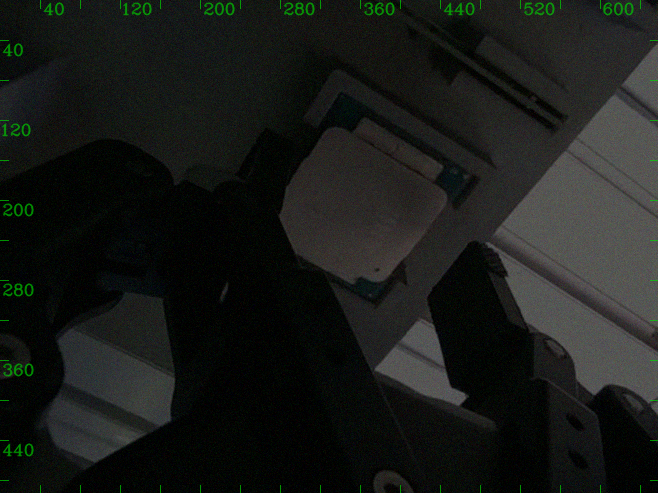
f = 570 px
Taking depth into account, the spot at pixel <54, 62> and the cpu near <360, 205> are 4 inches apart.
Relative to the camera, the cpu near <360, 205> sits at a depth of 7 inches.
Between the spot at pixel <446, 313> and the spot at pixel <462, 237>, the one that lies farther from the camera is the spot at pixel <462, 237>.
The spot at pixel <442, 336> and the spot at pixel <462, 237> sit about 2 inches from each other.
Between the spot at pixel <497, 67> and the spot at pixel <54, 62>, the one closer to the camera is the spot at pixel <497, 67>.
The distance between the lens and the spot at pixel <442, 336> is 6 inches.
